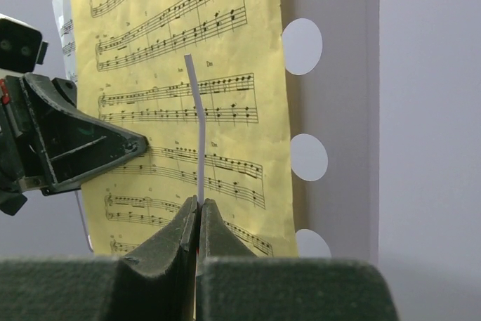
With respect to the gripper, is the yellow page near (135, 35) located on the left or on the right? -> left
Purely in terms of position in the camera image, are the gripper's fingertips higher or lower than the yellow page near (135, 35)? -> lower
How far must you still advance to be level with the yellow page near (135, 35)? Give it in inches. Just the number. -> 5.3
